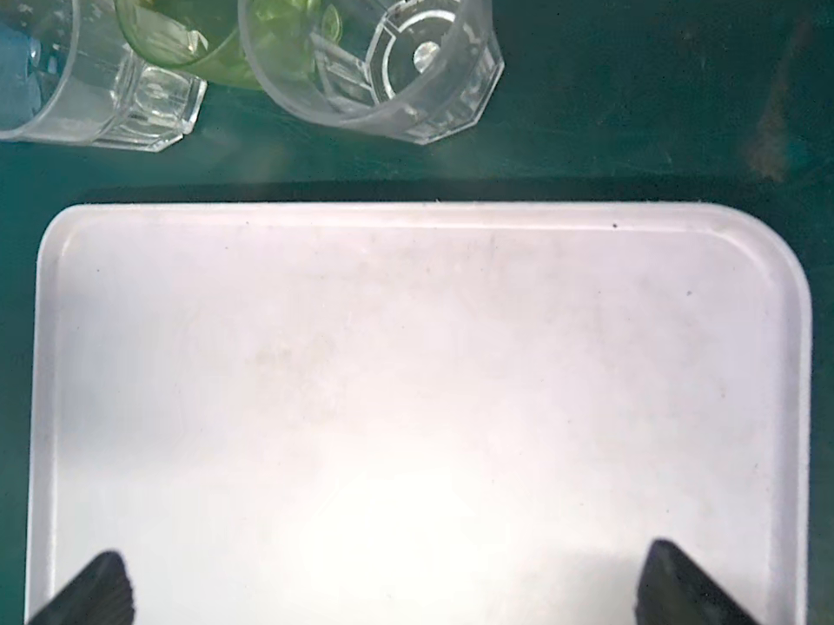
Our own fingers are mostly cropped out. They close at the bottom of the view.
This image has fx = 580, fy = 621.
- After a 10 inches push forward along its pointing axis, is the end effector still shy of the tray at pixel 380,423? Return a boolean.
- False
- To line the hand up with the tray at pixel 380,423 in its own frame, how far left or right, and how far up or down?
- Right by 0.3 inches / down by 4.1 inches
